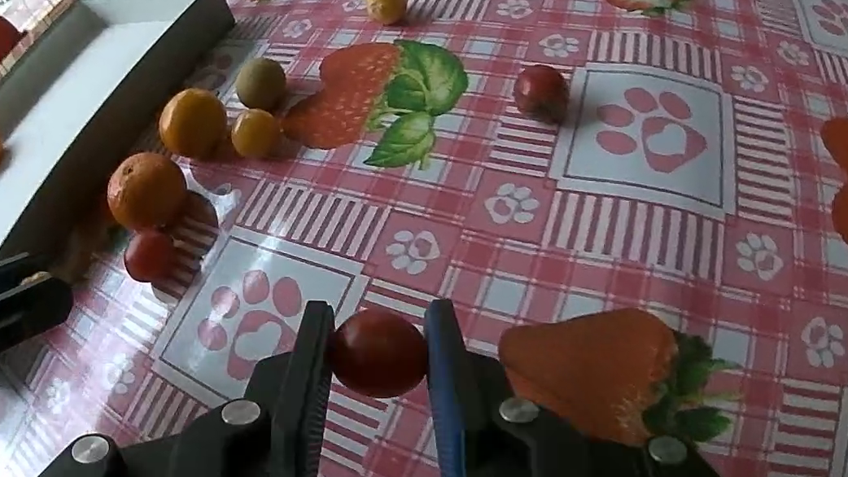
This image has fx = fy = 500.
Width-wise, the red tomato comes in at 0.024 m.
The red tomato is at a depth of 0.113 m.
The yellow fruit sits 0.260 m from the camera.
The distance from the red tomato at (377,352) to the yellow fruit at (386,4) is 0.203 m.
